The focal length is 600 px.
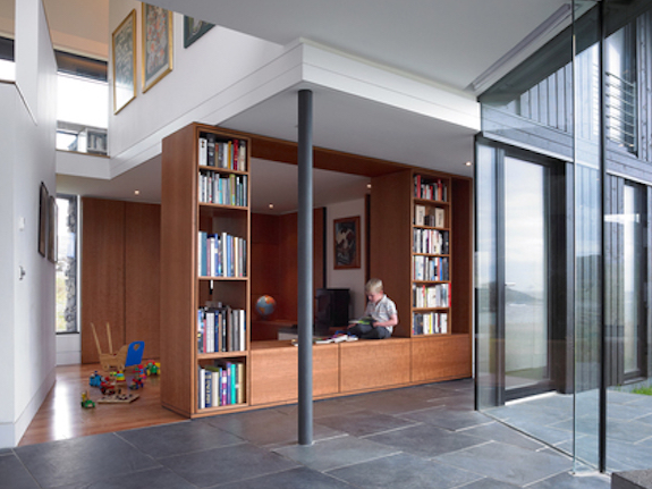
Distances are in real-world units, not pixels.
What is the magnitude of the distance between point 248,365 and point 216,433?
3.20 ft

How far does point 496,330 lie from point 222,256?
101 inches

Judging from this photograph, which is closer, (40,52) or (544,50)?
(544,50)

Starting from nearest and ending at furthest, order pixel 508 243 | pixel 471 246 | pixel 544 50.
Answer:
pixel 544 50
pixel 508 243
pixel 471 246

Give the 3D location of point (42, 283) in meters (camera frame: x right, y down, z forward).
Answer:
(-2.96, 0.39, 6.38)

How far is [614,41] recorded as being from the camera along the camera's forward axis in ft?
11.4

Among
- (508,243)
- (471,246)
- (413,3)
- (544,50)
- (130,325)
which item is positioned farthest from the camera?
(130,325)

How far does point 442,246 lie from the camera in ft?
23.9

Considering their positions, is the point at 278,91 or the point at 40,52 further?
the point at 40,52

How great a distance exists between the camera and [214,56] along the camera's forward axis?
18.3 feet

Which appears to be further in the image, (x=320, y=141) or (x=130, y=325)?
(x=130, y=325)

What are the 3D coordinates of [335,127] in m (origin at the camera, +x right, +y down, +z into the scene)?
(0.08, -1.06, 5.40)

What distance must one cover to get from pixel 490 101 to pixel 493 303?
182cm

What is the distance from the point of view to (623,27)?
3.41m

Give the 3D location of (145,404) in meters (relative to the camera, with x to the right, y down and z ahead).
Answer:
(-1.77, 1.56, 6.06)

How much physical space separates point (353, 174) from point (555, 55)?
11.7 ft

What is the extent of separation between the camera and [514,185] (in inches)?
201

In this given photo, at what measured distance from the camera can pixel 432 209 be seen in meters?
7.30

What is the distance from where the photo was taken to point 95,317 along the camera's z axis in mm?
9691

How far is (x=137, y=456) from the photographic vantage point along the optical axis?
4.23m

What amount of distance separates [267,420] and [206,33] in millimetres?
3699

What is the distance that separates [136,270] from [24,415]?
5220 mm

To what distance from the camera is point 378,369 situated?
6578 mm
